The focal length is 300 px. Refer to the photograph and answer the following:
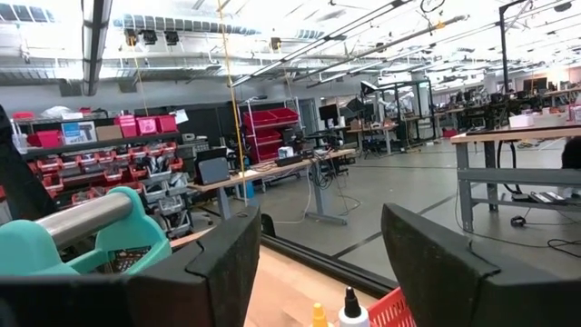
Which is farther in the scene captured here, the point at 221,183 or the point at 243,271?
the point at 221,183

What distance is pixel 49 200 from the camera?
549 millimetres

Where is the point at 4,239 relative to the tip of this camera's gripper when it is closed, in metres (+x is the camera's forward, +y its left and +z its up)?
(0.061, 0.178, -0.025)

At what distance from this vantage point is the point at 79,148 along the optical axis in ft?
6.28

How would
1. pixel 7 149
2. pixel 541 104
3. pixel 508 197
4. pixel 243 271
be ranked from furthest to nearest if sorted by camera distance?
pixel 508 197, pixel 541 104, pixel 7 149, pixel 243 271

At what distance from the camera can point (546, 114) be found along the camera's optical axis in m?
2.03

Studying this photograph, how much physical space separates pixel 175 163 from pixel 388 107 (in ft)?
15.27

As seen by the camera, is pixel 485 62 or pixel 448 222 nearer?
pixel 448 222

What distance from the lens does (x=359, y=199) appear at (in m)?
3.85

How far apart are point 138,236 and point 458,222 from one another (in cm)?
292.8

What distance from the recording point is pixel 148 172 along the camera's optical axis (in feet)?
6.93

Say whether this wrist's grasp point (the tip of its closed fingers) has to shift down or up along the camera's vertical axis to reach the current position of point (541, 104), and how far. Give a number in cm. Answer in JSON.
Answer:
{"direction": "up", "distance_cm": 48.8}

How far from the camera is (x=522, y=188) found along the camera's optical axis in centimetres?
248.3

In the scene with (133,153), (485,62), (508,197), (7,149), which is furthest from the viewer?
(485,62)

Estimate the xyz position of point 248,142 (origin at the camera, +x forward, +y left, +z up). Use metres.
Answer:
(4.953, 0.735, 0.380)

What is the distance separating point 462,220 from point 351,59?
3762 millimetres

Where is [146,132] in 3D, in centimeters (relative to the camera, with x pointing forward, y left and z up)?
(213.0, 105.9, 23.7)

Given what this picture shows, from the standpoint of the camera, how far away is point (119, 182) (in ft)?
6.73

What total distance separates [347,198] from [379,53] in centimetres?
303.5

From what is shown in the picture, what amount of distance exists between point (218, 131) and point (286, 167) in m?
2.67

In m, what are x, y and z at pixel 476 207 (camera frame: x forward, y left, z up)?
(2.922, -1.849, -0.430)

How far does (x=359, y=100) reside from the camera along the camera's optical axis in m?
5.60

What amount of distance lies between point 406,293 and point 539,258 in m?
2.48

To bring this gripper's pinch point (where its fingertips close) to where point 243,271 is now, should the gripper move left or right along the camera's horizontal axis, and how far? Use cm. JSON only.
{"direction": "left", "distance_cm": 2.4}

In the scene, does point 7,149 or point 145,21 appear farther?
point 145,21

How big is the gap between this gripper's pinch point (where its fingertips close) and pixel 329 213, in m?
3.41

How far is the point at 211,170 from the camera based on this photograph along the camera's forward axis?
2.29 metres
